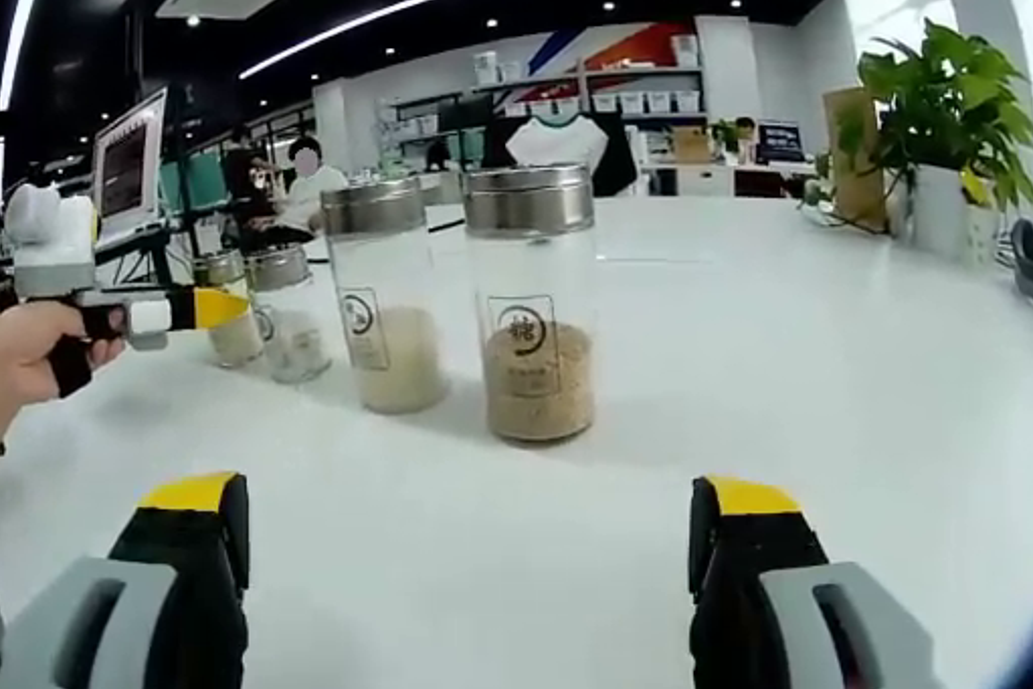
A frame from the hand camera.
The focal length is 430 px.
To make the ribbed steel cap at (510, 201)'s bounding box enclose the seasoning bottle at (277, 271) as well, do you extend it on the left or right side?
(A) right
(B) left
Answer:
B
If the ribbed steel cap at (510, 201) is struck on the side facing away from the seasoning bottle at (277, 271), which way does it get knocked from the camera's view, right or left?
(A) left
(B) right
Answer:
A
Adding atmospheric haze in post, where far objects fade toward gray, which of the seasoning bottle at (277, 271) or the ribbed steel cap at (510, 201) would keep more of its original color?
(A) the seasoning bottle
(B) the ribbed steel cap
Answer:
B
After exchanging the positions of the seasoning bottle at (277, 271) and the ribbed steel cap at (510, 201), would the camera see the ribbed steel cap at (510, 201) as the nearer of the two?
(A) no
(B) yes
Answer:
A
